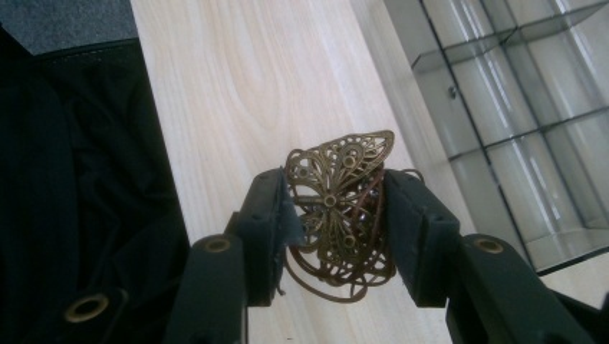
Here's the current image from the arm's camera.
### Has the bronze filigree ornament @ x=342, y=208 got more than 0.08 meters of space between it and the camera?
Yes

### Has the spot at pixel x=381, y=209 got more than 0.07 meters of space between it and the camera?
Yes

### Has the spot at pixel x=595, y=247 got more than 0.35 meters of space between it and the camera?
No

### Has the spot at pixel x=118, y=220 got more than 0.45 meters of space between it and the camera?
No

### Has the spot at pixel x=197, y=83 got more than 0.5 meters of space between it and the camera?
No

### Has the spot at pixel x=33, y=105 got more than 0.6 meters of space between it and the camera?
No

